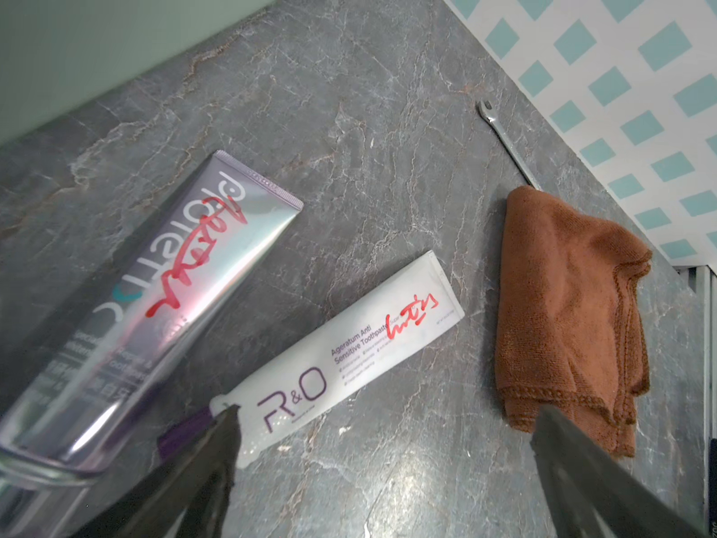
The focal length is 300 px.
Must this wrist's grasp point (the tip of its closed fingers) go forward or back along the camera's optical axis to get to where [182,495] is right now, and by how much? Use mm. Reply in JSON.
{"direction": "back", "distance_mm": 20}

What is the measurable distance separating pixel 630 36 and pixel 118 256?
18.45 inches

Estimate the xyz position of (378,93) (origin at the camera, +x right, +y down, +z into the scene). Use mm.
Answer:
(16, -128, 231)

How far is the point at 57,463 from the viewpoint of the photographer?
0.10 metres

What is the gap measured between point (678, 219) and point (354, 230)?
1.543 ft

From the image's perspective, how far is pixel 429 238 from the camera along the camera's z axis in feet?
0.70

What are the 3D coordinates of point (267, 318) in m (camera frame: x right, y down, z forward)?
(-0.046, 0.024, 0.161)

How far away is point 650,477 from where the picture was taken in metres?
0.24

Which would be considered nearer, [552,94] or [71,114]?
[71,114]

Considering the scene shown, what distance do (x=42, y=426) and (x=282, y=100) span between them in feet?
0.60

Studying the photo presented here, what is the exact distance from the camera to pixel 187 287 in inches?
5.28

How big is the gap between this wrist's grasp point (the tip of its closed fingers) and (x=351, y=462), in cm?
7.8

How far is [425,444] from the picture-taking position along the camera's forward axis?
17.5cm

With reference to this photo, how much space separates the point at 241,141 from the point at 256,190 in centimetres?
3.2

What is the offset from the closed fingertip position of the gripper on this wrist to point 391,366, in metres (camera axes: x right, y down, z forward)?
(0.011, 0.001, 0.069)

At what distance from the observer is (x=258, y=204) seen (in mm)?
166

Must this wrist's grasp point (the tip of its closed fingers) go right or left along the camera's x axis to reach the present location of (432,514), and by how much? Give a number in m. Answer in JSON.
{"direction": "right", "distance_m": 0.034}

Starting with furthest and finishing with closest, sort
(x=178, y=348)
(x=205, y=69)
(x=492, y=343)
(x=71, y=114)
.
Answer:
(x=492, y=343) → (x=205, y=69) → (x=71, y=114) → (x=178, y=348)

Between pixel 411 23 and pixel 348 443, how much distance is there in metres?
0.32

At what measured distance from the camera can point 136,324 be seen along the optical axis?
0.398 ft

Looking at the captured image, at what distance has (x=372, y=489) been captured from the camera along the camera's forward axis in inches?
6.25

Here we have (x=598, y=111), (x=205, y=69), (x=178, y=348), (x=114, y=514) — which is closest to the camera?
(x=114, y=514)

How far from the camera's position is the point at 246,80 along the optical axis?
190 mm

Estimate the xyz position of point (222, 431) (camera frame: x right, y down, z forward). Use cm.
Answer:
(-3.9, 4.4, 9.1)

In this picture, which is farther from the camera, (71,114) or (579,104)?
(579,104)

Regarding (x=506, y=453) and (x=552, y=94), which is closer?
(x=506, y=453)

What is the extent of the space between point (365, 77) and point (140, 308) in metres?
0.21
